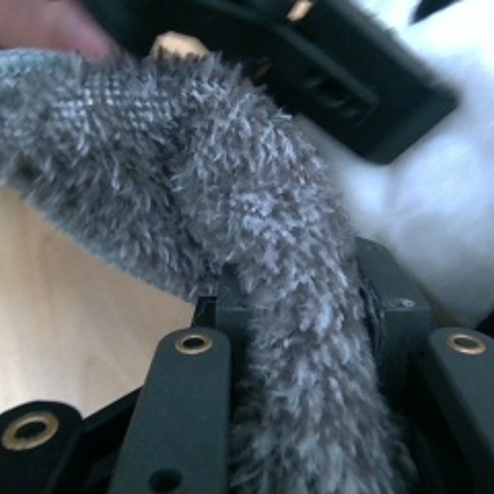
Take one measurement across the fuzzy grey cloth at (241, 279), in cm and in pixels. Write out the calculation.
Physical size ≈ 10.2 cm
Edge pixels: (36, 50), (396, 451)
Apparent size = √((396 - 36)² + (451 - 50)²) = 539 px
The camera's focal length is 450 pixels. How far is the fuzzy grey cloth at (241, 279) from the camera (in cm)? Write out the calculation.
Depth = focal length × physical size / apparent size = 450 × 10.2 / 539 = 8.5 cm
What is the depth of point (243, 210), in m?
0.088
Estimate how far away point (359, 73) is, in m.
0.087
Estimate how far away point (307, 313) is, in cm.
7.6
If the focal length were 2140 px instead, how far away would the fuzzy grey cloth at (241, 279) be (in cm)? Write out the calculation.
Depth = focal length × physical size / apparent size = 2140 × 10.2 / 539 = 40.5 cm
